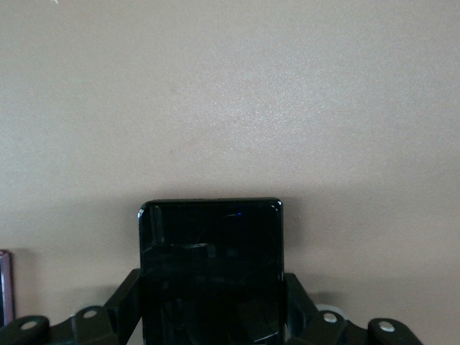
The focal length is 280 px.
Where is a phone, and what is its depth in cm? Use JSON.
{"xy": [213, 260], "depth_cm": 13.1}
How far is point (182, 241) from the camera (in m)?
0.13
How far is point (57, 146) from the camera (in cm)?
14.6
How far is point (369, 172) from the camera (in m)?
0.14
